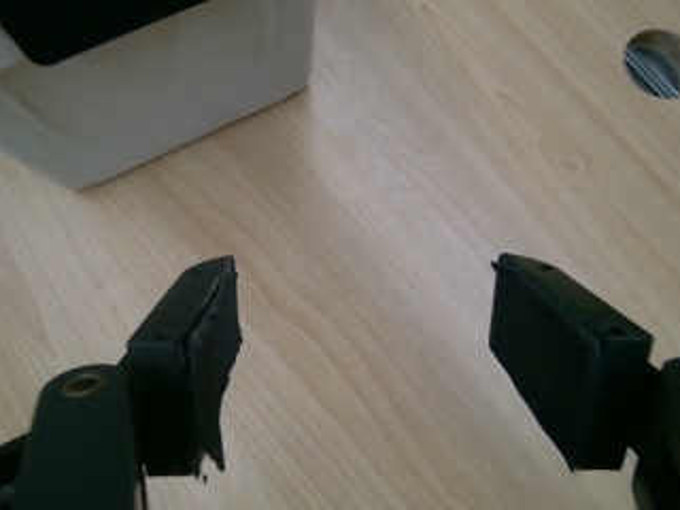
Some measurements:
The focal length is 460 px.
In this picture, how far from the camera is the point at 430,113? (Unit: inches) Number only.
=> 10.7
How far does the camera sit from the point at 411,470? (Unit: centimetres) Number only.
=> 23.1
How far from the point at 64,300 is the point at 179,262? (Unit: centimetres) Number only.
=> 6.3
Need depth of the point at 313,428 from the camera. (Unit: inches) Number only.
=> 9.1
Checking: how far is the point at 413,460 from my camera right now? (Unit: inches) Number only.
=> 9.1
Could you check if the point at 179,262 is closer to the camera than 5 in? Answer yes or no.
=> No.
